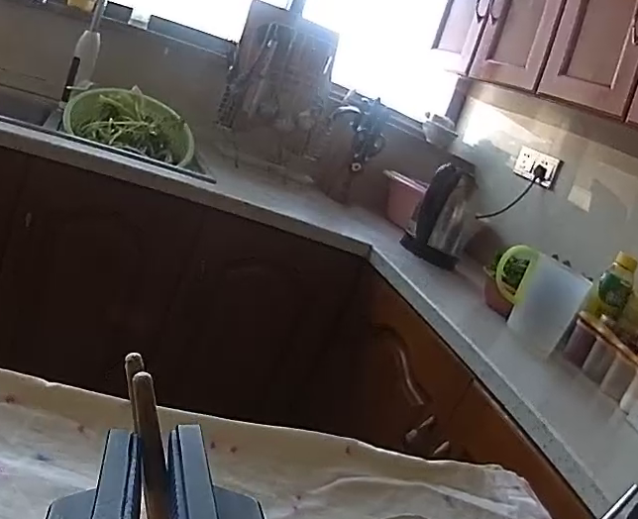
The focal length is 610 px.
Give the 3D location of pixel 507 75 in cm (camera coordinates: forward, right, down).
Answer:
(142.8, 48.9, -44.5)

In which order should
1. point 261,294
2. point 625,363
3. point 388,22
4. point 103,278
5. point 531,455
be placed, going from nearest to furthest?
point 531,455 < point 625,363 < point 103,278 < point 261,294 < point 388,22

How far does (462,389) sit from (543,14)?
956 millimetres

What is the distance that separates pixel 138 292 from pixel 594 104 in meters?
1.017

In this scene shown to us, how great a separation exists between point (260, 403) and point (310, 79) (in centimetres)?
79.9

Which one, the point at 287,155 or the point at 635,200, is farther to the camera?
the point at 287,155

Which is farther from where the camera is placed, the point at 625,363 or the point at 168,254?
the point at 168,254

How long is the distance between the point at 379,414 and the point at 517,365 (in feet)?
0.927

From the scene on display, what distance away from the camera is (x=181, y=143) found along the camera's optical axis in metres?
1.334

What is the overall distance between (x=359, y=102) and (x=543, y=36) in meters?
0.539

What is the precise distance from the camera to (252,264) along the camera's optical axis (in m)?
1.225

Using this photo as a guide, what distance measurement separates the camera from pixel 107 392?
48.14 inches

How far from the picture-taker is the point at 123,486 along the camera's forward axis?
94 millimetres

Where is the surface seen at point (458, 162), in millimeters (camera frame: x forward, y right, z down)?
(1995, 474, -316)

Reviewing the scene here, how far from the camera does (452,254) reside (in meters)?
1.414

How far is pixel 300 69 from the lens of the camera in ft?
4.895

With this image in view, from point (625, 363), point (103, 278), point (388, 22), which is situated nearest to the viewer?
point (625, 363)

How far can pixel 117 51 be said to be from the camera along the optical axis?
146.1cm

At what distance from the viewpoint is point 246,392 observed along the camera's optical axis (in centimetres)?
132.7

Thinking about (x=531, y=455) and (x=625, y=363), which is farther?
(x=625, y=363)

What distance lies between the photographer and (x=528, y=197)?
1.670 m

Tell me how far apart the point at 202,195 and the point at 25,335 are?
457mm

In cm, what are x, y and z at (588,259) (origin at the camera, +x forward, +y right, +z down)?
(140.6, 67.4, -0.6)
